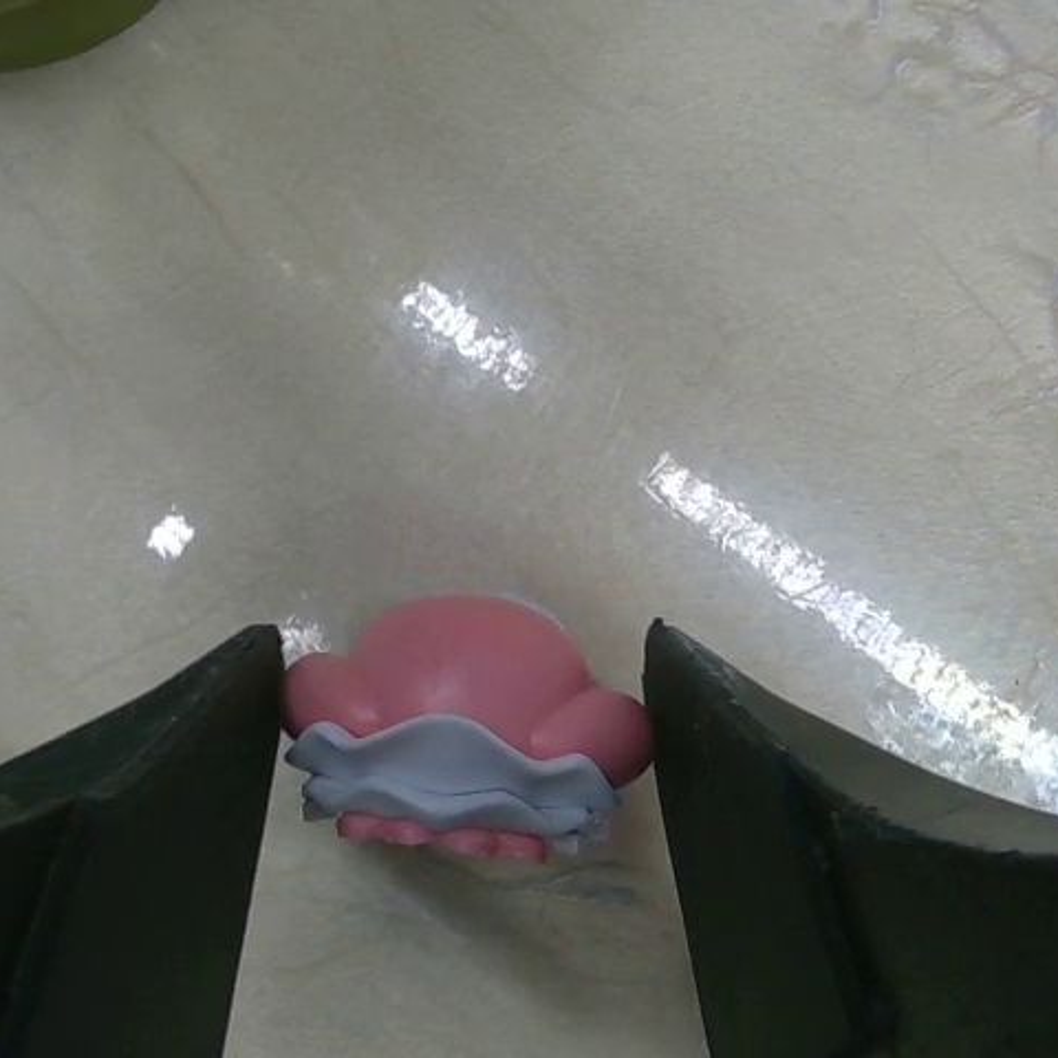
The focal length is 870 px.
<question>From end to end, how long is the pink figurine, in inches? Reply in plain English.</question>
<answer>My estimate is 2.1 inches.</answer>
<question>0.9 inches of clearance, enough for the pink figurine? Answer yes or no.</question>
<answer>No.</answer>
